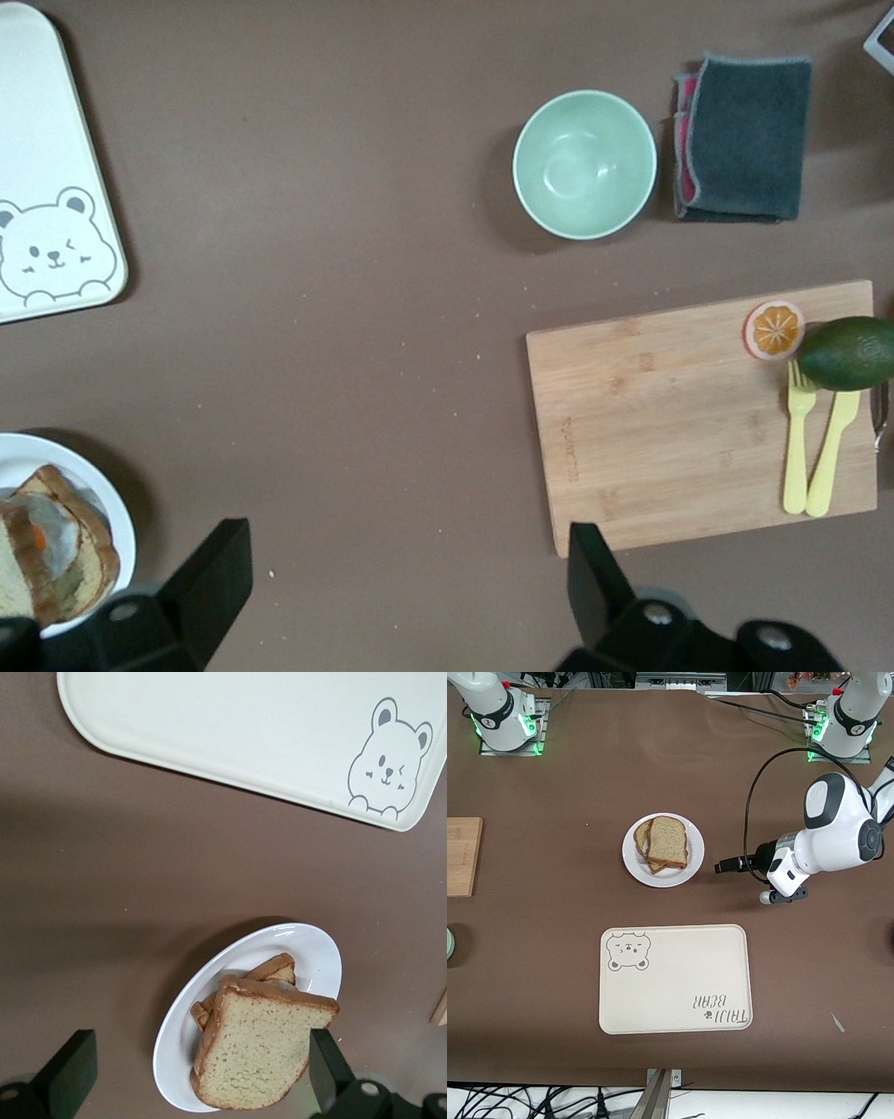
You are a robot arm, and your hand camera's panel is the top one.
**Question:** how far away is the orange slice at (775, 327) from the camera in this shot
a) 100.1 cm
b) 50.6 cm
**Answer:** b) 50.6 cm

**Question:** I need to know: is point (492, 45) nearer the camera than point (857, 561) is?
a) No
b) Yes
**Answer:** b) Yes

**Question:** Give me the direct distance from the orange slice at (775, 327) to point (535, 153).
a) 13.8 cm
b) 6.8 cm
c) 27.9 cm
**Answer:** c) 27.9 cm

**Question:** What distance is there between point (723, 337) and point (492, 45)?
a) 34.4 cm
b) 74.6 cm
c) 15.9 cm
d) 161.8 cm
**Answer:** a) 34.4 cm

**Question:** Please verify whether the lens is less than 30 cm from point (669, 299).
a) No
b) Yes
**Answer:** a) No

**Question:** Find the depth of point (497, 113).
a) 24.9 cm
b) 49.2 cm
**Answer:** b) 49.2 cm

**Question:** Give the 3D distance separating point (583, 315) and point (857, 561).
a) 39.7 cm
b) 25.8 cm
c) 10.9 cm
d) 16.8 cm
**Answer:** a) 39.7 cm

